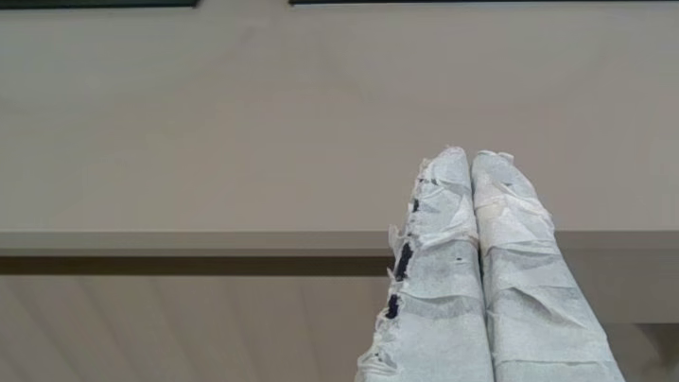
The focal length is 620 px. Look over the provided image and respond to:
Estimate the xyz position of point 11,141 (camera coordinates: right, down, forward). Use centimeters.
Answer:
(-19.4, -2.9, 39.4)

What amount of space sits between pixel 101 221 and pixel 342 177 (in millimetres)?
128

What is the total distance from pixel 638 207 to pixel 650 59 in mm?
140

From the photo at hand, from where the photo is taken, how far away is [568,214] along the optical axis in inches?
11.91

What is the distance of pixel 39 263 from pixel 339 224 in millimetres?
168

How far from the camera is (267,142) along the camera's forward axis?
1.209ft

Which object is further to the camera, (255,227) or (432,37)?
(432,37)

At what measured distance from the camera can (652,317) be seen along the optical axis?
0.330 m

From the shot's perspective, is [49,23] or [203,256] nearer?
[203,256]

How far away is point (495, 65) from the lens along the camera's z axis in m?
0.399

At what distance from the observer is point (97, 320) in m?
0.370

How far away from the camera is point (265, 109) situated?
1.282 feet

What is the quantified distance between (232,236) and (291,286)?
0.137 feet

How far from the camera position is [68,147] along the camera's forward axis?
38.4cm

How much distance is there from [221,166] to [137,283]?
0.077 metres

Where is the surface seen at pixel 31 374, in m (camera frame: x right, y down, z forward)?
(-0.195, 0.118, 0.416)

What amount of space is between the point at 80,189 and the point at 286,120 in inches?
4.70

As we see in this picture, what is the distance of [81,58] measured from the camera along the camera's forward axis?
0.453m

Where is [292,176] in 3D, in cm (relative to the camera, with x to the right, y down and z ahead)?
(-2.5, -0.8, 34.5)

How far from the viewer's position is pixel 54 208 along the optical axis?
34.8 cm
